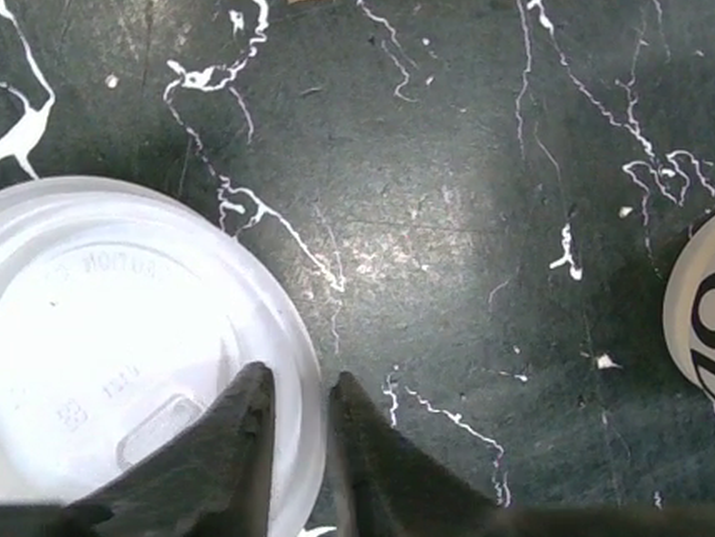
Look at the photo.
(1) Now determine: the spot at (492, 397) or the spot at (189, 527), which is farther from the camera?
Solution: spot at (492, 397)
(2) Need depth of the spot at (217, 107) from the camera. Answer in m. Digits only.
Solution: 0.169
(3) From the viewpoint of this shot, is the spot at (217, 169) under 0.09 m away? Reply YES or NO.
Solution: NO
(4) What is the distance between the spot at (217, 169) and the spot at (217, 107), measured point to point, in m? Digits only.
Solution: 0.014
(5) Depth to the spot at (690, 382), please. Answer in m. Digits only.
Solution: 0.218
